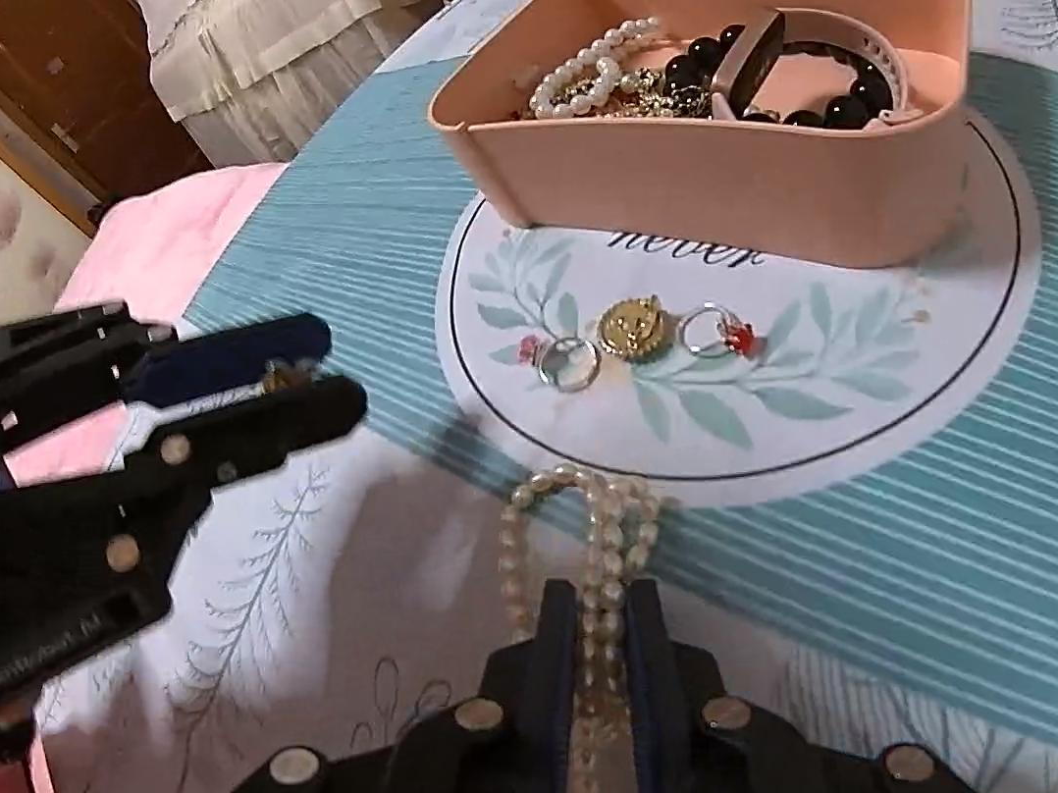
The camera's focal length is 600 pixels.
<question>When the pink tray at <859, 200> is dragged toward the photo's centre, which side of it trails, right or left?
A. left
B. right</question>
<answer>B</answer>
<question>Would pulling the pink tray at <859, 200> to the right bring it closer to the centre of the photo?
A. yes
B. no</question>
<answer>B</answer>
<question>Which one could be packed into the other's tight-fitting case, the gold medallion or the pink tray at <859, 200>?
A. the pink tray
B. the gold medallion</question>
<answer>B</answer>
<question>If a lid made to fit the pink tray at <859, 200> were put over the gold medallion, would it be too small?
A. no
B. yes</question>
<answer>A</answer>
